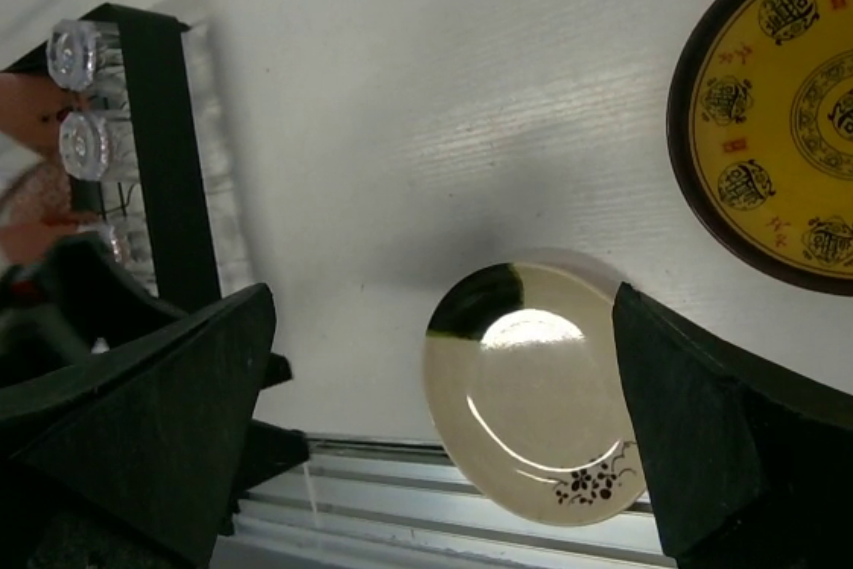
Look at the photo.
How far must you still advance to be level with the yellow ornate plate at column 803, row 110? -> That'd be 12.6 centimetres.
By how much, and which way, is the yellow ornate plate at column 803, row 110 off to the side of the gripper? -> 15.4 centimetres to the right, more or less.
